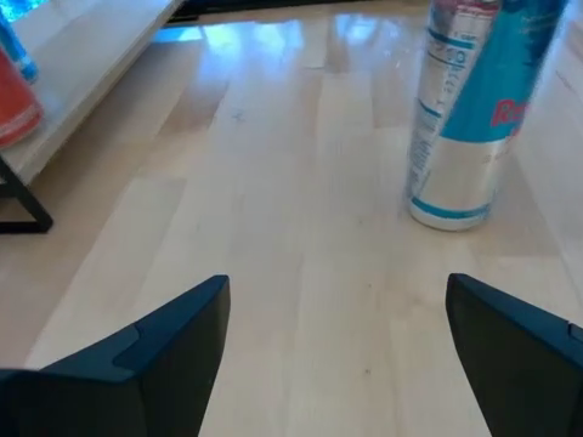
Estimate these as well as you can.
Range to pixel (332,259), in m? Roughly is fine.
0.23

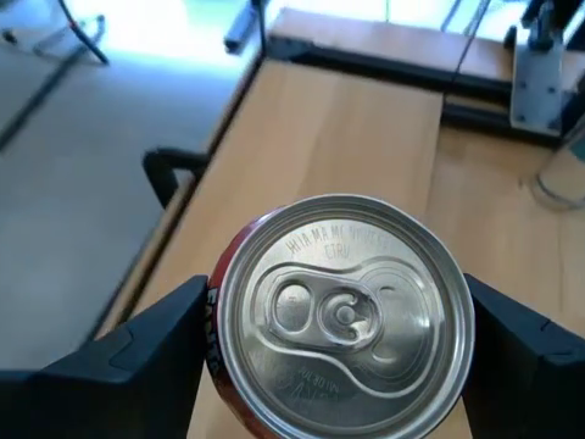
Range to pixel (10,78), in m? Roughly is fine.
1.74

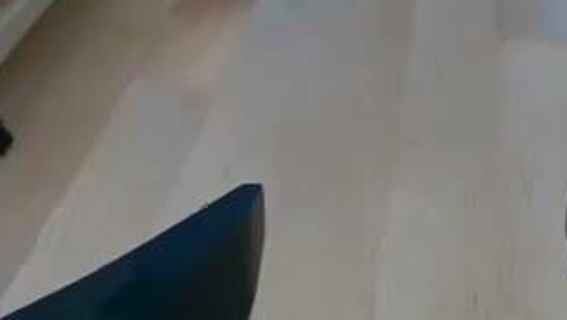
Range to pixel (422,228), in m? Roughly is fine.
0.23

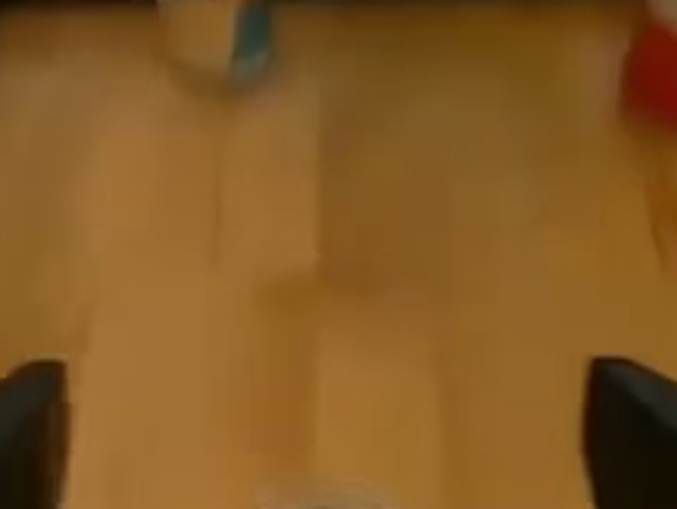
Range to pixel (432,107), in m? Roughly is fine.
0.49

